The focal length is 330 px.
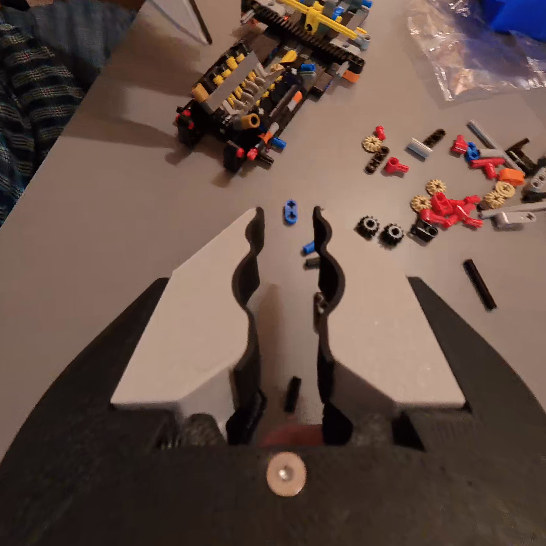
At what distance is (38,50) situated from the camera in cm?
28.6

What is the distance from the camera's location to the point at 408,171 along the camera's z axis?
212 mm

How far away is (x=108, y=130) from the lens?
0.697 feet

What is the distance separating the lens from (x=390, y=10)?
27.2cm

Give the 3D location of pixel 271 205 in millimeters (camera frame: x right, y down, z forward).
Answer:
(0, -43, 203)

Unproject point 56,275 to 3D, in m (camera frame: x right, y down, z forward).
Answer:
(-0.112, 0.000, 0.182)

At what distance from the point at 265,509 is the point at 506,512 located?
0.108 feet

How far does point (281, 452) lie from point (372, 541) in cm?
1.6

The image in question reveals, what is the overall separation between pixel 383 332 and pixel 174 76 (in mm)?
238

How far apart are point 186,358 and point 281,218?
13.9cm

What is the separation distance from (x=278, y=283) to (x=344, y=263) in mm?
91

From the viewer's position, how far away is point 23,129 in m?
0.238

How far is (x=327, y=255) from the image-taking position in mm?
102

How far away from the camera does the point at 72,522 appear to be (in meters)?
0.049

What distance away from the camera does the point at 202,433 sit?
0.200ft

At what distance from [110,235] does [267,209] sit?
0.294 ft

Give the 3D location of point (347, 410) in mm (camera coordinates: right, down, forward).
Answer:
(17, 30, 76)

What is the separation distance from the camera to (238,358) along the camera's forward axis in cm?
7.3
